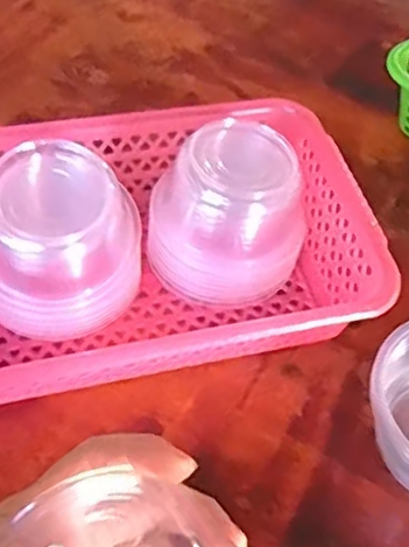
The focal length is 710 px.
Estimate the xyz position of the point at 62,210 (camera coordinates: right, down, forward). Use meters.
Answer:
(-0.094, -0.042, 0.471)

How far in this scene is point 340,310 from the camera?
449 millimetres

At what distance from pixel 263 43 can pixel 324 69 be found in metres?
0.075

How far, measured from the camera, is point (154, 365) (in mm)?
475

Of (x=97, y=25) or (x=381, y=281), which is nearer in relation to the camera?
(x=381, y=281)

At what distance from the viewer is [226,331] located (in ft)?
1.411

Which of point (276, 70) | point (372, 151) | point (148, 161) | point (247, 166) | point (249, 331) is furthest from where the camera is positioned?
point (276, 70)

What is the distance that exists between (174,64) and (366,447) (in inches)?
17.09

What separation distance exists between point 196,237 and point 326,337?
0.119m

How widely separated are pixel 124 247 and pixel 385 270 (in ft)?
0.591

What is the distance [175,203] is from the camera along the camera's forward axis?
0.511 m

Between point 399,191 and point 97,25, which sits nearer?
point 399,191

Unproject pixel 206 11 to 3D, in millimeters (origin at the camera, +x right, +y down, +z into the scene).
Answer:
(3, -300, 786)

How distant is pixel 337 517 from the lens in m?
0.441

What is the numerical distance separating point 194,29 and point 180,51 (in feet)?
0.149

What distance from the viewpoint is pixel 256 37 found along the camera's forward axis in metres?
0.756

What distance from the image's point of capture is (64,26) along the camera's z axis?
0.744 metres

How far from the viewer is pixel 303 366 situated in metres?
0.502

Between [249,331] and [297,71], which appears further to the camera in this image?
[297,71]

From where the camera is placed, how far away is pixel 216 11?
78.6cm

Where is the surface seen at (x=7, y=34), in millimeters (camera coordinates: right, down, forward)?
(-210, -256, 744)

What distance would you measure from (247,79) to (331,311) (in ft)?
1.137

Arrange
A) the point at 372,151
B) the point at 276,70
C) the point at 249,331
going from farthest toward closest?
the point at 276,70
the point at 372,151
the point at 249,331
